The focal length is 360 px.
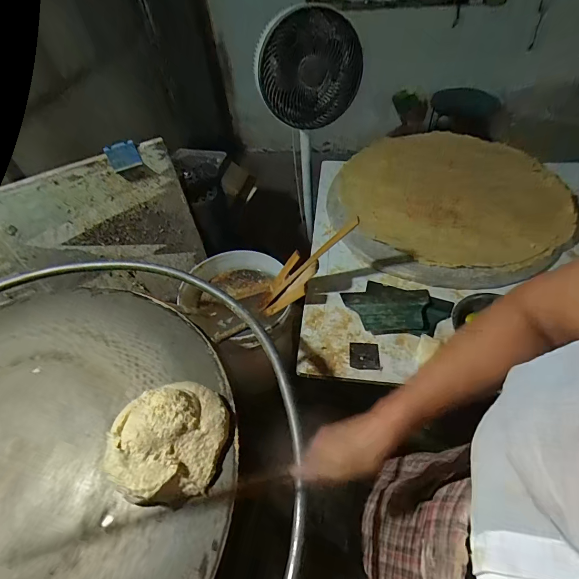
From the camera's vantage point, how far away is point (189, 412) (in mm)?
469

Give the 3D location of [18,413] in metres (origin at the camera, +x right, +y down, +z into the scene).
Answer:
(-0.398, 0.183, 0.528)

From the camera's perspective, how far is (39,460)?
0.483 m

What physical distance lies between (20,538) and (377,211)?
0.972m

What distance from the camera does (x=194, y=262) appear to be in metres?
1.077

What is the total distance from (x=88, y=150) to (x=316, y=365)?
3.684 ft

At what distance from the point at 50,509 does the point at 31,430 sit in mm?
122

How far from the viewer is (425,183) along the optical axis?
1.063m

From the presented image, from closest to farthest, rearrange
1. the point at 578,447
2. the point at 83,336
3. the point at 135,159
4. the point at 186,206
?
the point at 578,447, the point at 83,336, the point at 135,159, the point at 186,206

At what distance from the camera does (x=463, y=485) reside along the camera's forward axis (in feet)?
1.213

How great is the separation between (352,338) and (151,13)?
1.579 m

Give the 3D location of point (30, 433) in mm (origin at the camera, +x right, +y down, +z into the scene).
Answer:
(-366, 204, 508)

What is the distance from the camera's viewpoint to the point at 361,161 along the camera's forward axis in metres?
1.116

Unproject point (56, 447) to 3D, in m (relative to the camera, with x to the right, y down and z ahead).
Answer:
(-0.319, 0.216, 0.492)

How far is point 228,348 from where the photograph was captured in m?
0.814

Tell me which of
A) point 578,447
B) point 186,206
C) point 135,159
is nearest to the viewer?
point 578,447

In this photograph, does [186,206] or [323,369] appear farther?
[186,206]

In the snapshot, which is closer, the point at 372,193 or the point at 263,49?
the point at 263,49

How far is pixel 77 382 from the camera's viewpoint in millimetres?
548

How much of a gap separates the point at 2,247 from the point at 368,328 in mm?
854

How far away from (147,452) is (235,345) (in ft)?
1.276

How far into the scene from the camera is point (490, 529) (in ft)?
0.700

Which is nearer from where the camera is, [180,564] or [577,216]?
[180,564]
